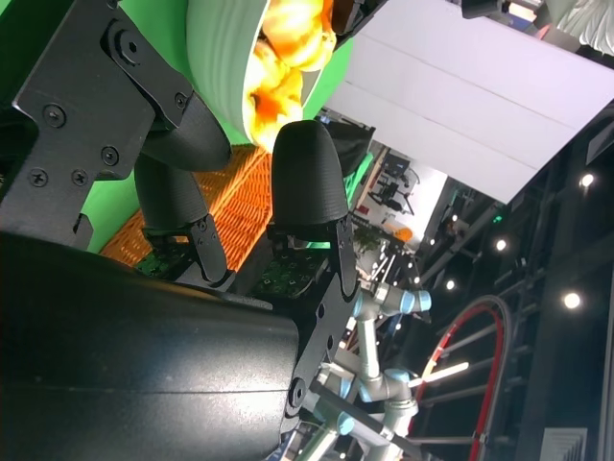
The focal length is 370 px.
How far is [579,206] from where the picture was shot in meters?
3.832

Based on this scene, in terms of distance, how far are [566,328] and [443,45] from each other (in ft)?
8.653

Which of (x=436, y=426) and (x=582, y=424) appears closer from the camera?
(x=582, y=424)

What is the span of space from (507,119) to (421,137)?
0.581 m

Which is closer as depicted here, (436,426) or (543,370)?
(543,370)

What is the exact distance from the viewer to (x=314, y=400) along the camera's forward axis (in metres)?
1.357

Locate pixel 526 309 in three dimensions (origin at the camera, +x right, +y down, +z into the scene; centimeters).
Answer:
(230.5, 86.6, 398.9)

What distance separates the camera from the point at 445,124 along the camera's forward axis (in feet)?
8.491

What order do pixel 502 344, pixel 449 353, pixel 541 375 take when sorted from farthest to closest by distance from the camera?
pixel 449 353, pixel 502 344, pixel 541 375

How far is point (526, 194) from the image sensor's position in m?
4.739

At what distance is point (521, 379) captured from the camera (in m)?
3.706

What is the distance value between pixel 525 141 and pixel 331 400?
226.2 centimetres

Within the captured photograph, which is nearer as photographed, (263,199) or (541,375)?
(263,199)

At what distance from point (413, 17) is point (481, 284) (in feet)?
12.880

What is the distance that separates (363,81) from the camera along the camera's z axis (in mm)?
2664

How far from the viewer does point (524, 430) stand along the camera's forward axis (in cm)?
316.0

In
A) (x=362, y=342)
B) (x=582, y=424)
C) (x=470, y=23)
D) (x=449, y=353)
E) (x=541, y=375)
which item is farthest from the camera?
(x=449, y=353)

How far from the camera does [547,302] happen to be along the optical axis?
364.1cm

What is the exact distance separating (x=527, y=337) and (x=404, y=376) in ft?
10.150

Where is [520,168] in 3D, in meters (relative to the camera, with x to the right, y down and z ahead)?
(1.433, -0.422, 2.552)

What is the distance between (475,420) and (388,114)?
11.757 ft

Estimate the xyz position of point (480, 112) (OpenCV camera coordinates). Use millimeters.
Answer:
(1103, -770, 2439)

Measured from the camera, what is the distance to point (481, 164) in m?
2.656
